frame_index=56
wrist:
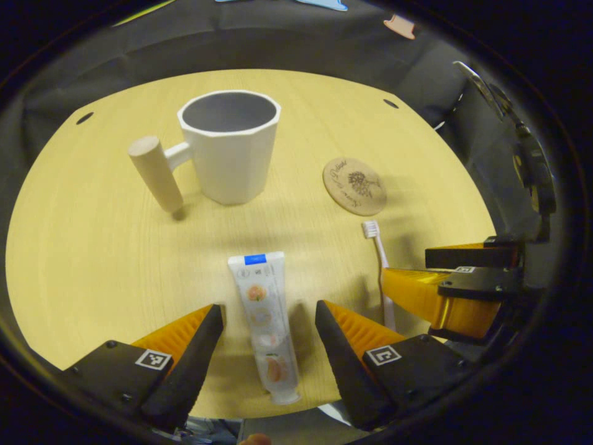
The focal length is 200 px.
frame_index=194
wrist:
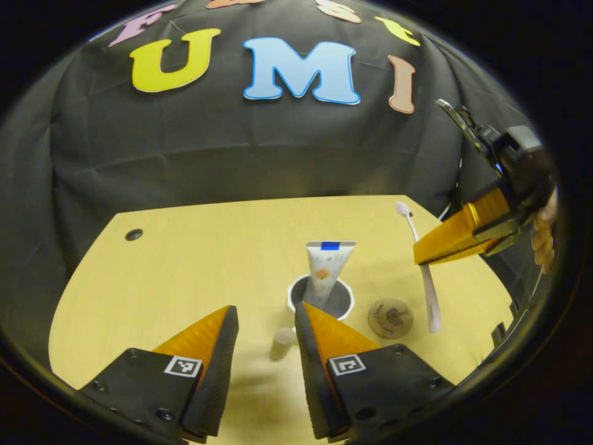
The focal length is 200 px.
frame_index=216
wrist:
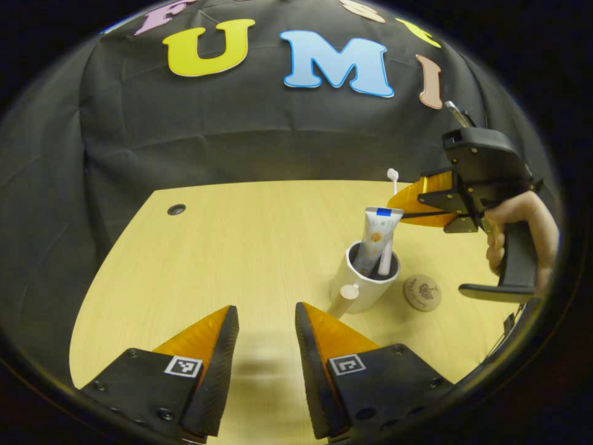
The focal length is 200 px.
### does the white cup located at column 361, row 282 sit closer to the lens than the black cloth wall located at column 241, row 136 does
Yes.

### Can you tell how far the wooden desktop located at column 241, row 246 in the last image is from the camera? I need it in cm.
41.6 centimetres.

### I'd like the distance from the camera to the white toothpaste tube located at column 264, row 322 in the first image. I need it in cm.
I'd estimate 13.9 centimetres.

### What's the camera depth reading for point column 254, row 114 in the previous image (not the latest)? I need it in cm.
Looks like 56.7 centimetres.

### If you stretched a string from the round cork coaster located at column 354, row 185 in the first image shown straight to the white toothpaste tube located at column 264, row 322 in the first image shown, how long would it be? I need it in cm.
Approximately 18.7 centimetres.

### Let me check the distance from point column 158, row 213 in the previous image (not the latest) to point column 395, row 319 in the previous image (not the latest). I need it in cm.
Best guess: 73.7 centimetres.

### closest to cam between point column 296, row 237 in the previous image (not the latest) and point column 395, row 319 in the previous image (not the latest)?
Point column 395, row 319 in the previous image (not the latest) sits closer.

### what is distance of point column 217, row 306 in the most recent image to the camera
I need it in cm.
Estimated at 28.5 centimetres.

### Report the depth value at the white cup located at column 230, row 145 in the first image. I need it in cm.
Approximately 11.0 centimetres.

